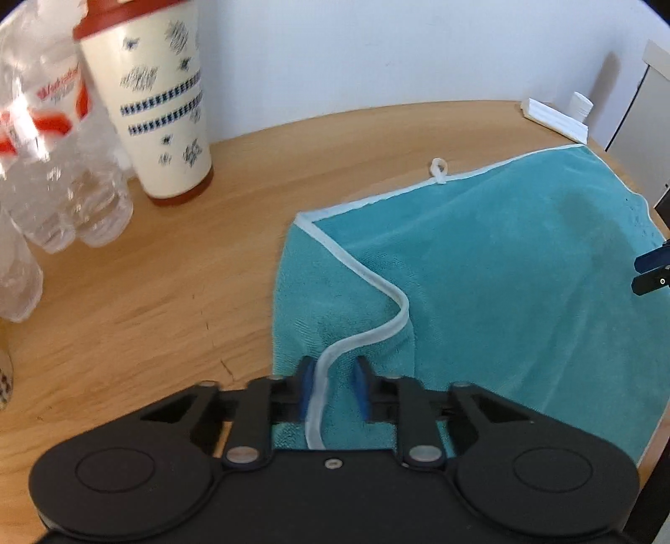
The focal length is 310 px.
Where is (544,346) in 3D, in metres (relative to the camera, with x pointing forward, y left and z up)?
(0.205, -0.161, -0.050)

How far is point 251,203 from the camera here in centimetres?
26.0

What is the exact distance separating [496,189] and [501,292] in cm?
13.0

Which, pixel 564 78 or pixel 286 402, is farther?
pixel 564 78

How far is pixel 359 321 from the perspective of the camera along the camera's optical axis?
7.90 inches

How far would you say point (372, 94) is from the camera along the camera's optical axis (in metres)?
0.340

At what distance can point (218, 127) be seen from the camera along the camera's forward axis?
289 millimetres

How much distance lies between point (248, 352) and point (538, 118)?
54.8cm

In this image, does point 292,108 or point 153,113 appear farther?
point 292,108

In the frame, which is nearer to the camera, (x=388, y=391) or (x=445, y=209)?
(x=388, y=391)

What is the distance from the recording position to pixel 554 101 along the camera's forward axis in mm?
481

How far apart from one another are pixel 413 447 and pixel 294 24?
0.330 meters

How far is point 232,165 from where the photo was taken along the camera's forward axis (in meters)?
0.285

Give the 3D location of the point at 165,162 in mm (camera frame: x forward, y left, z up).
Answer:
(210, 137, 96)

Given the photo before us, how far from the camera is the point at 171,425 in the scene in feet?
0.210

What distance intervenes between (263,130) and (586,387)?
0.405m

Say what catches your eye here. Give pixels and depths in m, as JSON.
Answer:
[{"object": "wooden tabletop", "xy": [146, 293], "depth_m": 0.210}, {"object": "patterned cup", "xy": [163, 105], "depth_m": 0.169}, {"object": "teal towel", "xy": [503, 268], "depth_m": 0.241}]

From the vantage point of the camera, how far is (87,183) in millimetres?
185
